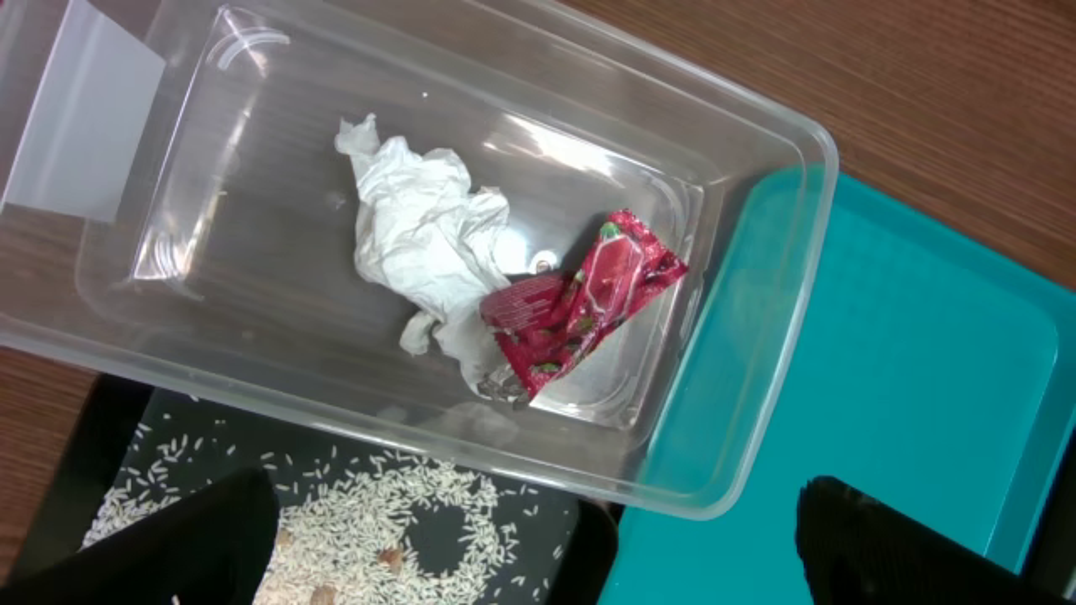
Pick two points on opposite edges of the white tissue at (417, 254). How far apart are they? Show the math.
Real span ≈ 7.1 cm
Edge pixels: (355, 264), (494, 242)
Span in the image = sqrt((494 - 355)^2 + (264 - 242)^2) = 141 px
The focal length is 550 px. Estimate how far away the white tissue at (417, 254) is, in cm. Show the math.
Distance from the camera = focal length * real span / span in the image = 550 * 7.1 / 141 = 27.7 cm
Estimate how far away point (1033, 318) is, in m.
0.400
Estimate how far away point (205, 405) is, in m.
0.289
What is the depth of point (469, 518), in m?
0.320
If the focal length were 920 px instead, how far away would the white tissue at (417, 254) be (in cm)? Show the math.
Distance from the camera = focal length * real span / span in the image = 920 * 7.1 / 141 = 46.3 cm
